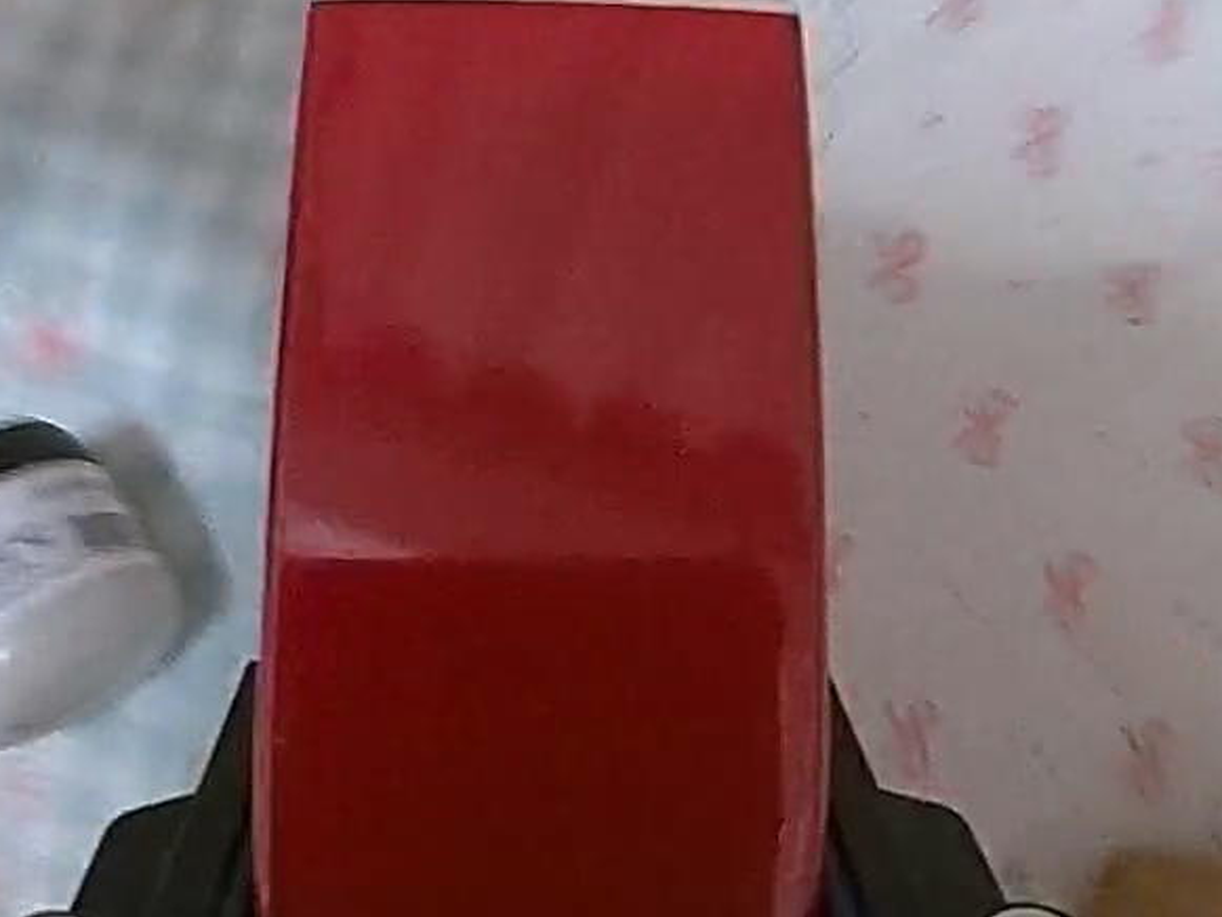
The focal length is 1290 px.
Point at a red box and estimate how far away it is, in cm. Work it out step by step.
Location: (545, 619)
Edges: (262, 643), (825, 649)
Size in the image = sqrt((825 - 262)^2 + (649 - 643)^2) = 563 px
True size ≈ 4.1 cm
Depth = focal length * true size / size in the image = 1290 * 4.1 / 563 = 9.4 cm
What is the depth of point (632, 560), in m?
0.092
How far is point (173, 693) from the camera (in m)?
0.244
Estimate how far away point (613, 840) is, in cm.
8.7
